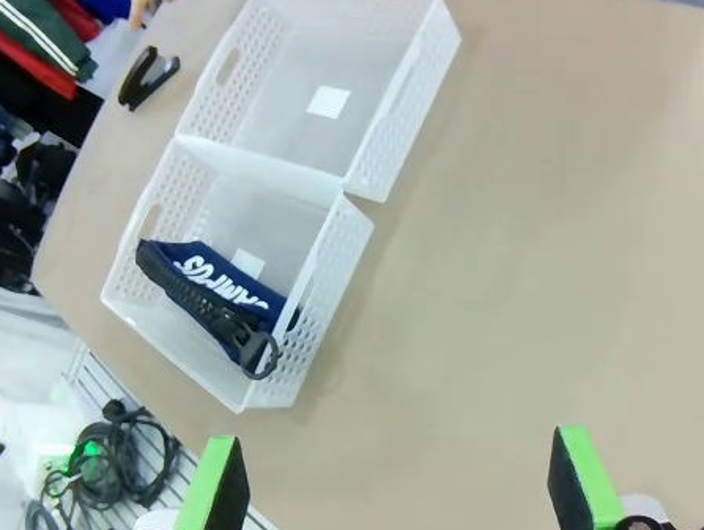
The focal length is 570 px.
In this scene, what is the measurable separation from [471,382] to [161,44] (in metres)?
0.804

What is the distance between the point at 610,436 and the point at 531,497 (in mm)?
75

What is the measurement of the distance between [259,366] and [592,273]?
28.1cm

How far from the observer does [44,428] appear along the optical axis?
2.945ft

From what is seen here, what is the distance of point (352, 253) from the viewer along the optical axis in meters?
0.524

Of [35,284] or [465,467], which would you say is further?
[35,284]

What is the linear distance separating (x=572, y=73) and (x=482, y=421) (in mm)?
315

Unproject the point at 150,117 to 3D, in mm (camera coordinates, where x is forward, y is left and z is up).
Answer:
(856, 322, 234)

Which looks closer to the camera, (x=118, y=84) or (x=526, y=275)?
(x=526, y=275)

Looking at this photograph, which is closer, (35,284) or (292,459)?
(292,459)

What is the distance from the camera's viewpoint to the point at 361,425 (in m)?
0.487

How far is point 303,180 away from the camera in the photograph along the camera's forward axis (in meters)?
0.525

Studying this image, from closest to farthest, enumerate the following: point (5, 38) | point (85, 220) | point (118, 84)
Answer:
point (85, 220), point (118, 84), point (5, 38)

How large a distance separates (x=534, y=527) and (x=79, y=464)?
788 millimetres

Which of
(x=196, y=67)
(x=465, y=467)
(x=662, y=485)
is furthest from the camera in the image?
(x=196, y=67)

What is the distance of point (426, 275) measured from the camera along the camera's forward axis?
0.495m

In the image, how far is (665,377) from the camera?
359 millimetres

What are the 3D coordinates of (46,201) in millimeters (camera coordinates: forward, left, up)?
(3305, 1962, 417)

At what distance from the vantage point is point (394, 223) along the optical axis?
1.740 feet

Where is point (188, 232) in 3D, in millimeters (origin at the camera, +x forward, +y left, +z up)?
(697, 205, 41)

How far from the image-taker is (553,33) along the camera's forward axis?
1.621 feet

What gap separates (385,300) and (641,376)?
0.763ft

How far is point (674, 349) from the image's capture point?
0.361m
